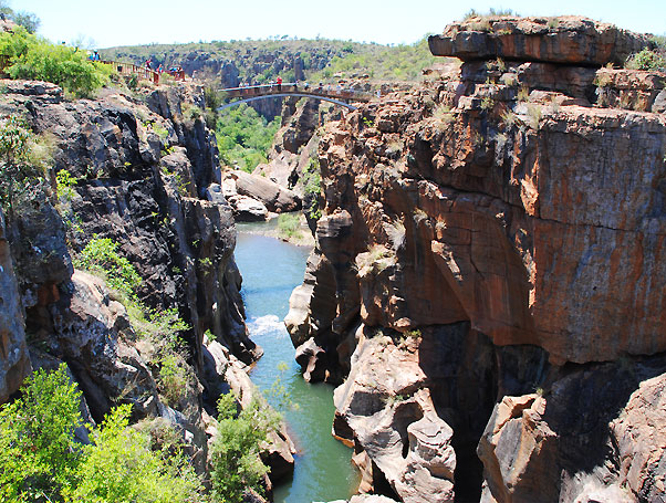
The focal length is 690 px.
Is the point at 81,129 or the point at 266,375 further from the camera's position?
the point at 266,375

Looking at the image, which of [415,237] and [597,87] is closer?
[597,87]

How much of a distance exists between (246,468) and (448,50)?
465 inches

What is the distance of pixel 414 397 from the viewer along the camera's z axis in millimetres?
19612

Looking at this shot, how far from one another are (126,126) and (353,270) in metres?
10.2

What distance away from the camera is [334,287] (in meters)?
27.2

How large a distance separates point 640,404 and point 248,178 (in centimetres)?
4914

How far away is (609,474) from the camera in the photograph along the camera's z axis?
1374 centimetres

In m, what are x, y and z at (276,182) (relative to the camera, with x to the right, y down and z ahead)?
(-5.33, -6.41, 64.69)

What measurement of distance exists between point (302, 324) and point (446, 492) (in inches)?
502

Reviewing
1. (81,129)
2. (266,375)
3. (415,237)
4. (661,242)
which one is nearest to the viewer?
(661,242)

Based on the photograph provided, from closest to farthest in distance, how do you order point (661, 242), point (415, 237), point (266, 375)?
point (661, 242)
point (415, 237)
point (266, 375)

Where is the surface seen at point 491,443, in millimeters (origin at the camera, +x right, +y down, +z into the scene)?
(3792, 4598, 16530)

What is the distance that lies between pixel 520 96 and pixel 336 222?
10927 mm

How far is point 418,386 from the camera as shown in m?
19.8

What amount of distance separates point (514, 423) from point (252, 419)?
637cm

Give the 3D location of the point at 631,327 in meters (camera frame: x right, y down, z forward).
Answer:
(6.33, 1.62, 14.69)

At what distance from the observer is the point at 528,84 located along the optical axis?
16.3 m

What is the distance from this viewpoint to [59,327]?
37.5ft

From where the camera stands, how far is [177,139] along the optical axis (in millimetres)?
29041

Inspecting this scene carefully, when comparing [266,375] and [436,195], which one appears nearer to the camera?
[436,195]

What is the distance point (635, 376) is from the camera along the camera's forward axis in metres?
14.3

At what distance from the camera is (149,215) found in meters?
18.4
